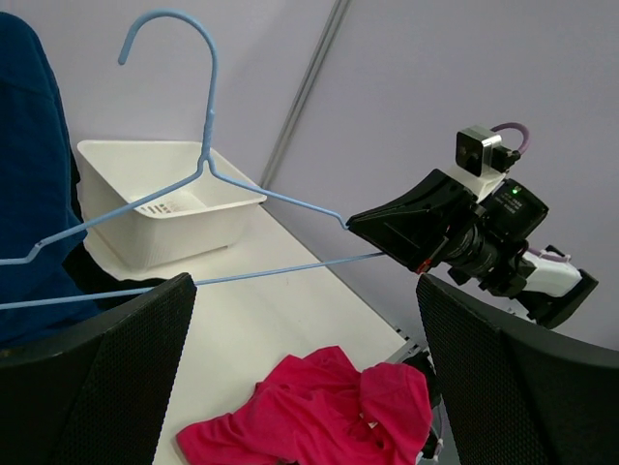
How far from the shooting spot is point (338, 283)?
105.3cm

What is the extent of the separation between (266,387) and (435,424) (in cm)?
39.1

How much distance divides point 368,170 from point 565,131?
0.472 m

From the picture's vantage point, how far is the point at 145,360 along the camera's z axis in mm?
107

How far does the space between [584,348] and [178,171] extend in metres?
1.021

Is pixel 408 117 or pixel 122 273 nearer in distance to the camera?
pixel 122 273

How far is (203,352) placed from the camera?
68.5cm

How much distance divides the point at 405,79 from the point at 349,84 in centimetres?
16.7

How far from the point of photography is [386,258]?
1.077 meters

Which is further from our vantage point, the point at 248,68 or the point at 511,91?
the point at 248,68

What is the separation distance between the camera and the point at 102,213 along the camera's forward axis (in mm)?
748

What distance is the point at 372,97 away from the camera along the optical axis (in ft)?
3.372

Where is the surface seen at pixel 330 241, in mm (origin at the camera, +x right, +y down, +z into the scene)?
(60, 18, 1183)

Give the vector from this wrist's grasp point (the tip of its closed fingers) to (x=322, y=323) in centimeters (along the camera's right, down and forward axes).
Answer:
(2.9, 18.6, 74.3)

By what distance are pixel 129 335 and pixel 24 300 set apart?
45.9 cm

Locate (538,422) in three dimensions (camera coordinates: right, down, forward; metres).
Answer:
(0.045, 0.037, 0.074)

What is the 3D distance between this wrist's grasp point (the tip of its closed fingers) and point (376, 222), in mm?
236

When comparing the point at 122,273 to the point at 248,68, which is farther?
the point at 248,68

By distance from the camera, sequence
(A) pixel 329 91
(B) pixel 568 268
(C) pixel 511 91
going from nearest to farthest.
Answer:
(B) pixel 568 268
(C) pixel 511 91
(A) pixel 329 91

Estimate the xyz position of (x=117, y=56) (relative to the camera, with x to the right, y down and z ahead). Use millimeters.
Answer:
(-379, -351, 731)

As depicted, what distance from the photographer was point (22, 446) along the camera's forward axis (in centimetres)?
6.5

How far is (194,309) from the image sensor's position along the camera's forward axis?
757 mm

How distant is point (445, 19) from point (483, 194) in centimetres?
70.2

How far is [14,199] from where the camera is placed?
0.385 meters

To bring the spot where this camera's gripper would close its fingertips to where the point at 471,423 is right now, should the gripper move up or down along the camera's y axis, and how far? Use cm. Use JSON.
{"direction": "down", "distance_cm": 3.3}

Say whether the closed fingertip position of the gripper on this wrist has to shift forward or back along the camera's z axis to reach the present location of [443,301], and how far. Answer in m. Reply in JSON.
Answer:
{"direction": "back", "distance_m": 0.025}

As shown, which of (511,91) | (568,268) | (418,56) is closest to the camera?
(568,268)
